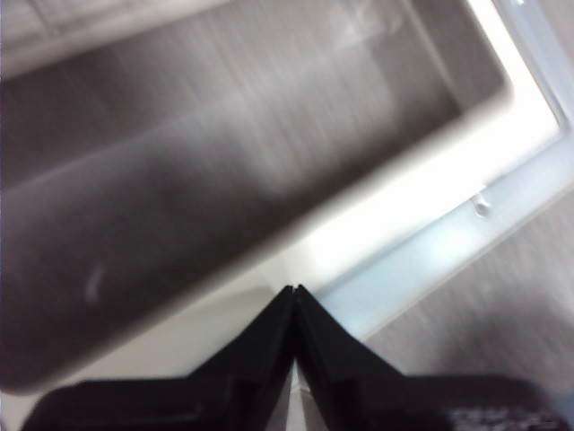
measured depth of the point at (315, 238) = 0.187 m
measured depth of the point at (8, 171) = 0.156 m
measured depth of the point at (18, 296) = 0.152 m
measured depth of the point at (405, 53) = 0.213 m
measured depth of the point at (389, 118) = 0.206 m
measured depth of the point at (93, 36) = 0.171 m
